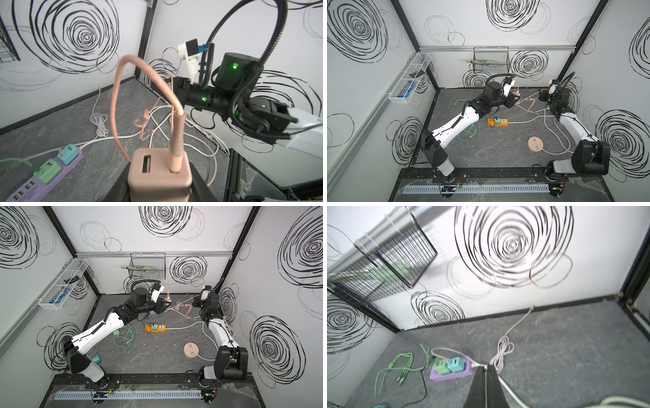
Q1. For this image, determine the depth of the purple strip at <50, 186>. In centimetres, please.
A1. 30.0 centimeters.

Q2. Is the point at <231, 80> in excess of 40 centimeters from the lens?
A2. Nope.

Q3. Does the pink plug at <159, 175> lie beyond 15 centimeters of the camera?
A3. Nope.

Q4. In the actual world, the point at <192, 51> is how far from the point at <270, 114> in centimetres?
A4. 18.3 centimeters.

Q5. Looking at this photo, what's the depth of the point at <250, 72> in centimetres?
A5. 20.2 centimeters.

Q6. Could you work out the distance between the pink plug at <159, 175> and the purple strip at <50, 186> in centimetres?
A6. 40.8 centimeters.

